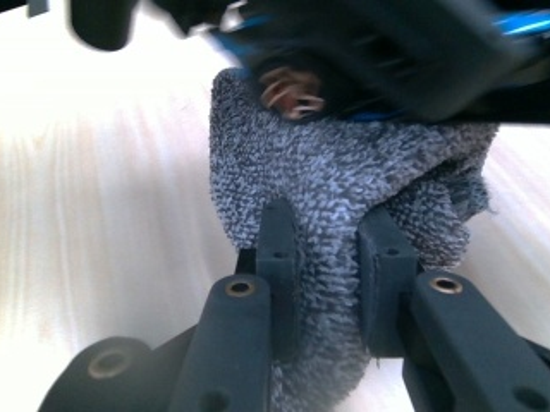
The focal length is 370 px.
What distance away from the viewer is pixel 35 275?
20.4 centimetres

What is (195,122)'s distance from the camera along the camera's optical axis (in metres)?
0.253

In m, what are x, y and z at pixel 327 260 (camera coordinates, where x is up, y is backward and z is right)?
(-0.012, -0.086, 0.012)

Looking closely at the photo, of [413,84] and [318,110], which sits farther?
[318,110]

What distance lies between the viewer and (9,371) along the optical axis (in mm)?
176

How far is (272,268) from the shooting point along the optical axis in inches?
2.94

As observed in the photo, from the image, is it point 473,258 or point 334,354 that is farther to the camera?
point 473,258

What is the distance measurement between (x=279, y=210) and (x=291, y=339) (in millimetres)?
32

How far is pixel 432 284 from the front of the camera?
0.069 meters

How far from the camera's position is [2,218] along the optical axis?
232 millimetres

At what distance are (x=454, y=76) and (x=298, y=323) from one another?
0.195 feet

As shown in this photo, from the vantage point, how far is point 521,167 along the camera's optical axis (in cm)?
19.1

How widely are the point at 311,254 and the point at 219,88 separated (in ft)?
0.241

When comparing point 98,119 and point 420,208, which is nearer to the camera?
point 420,208

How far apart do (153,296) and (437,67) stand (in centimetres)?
16.3

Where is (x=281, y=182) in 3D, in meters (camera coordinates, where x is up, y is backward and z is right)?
(0.006, -0.101, 0.002)

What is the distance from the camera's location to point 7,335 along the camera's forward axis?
0.614ft
